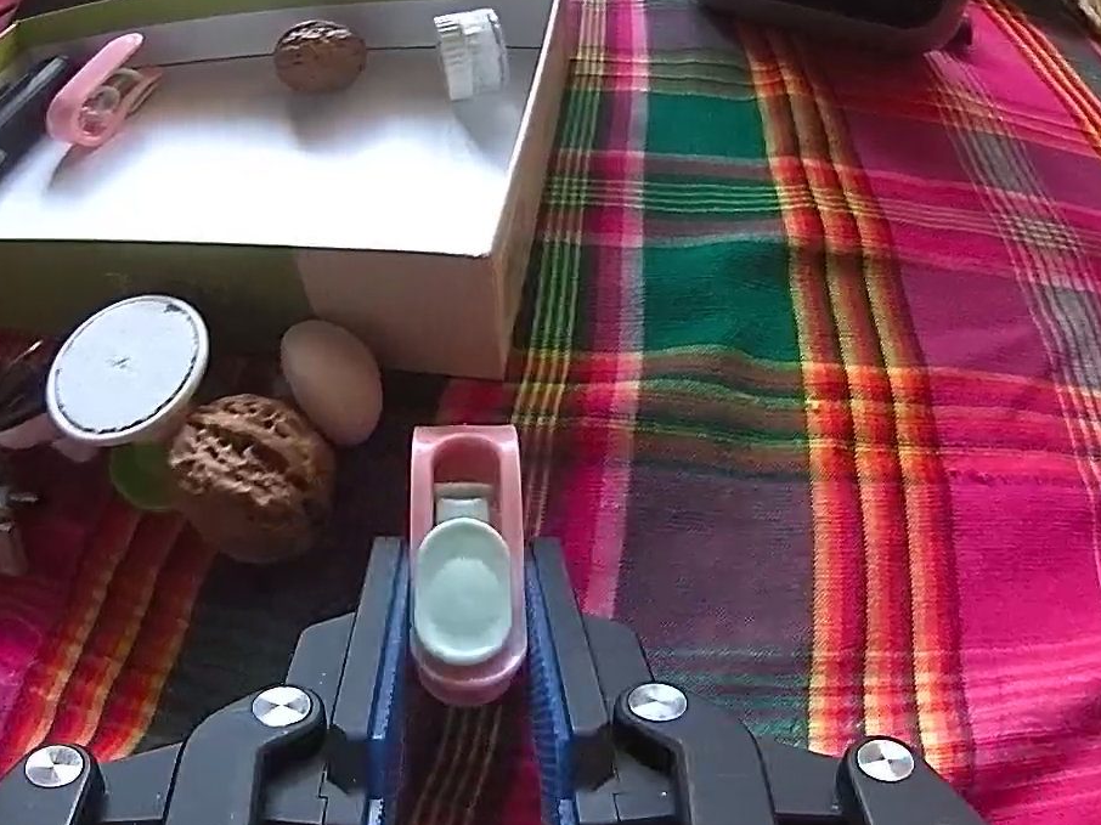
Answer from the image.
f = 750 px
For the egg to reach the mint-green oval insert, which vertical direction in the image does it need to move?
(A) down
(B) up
A
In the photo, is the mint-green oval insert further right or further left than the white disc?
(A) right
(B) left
A
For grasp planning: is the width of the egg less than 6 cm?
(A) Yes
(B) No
A
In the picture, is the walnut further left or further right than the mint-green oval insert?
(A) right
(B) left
B
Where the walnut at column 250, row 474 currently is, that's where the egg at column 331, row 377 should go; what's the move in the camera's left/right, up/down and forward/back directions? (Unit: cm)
1.1 cm left, then 1.6 cm down, then 1.4 cm back
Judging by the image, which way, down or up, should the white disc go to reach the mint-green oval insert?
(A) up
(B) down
B
